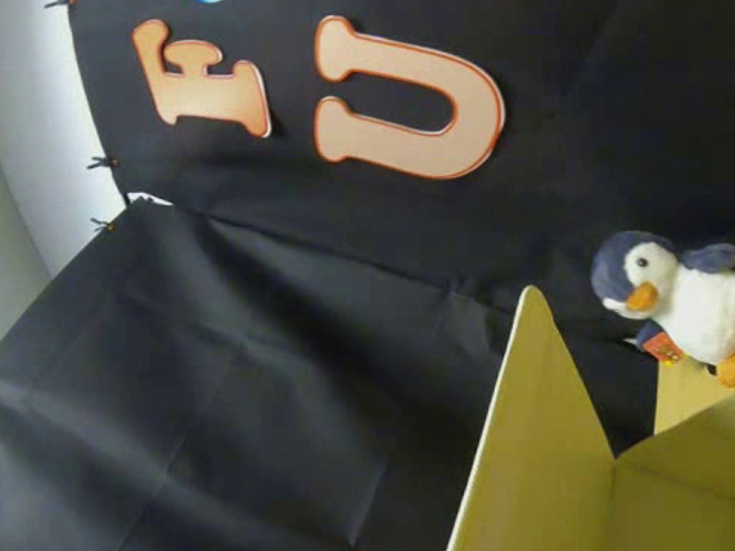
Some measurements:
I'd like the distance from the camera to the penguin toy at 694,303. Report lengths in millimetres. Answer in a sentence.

The camera is separated from the penguin toy at 694,303 by 442 millimetres.

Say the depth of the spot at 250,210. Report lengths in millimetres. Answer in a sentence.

Looking through the camera, the spot at 250,210 is about 1188 millimetres away.

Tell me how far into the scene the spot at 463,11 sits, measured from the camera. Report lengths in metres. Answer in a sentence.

From the viewpoint of this photo, the spot at 463,11 is 0.59 metres away.

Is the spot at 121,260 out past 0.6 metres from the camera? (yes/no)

Yes.

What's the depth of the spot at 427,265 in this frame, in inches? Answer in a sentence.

From the viewpoint of this photo, the spot at 427,265 is 41 inches away.

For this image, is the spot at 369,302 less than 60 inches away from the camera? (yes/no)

Yes.

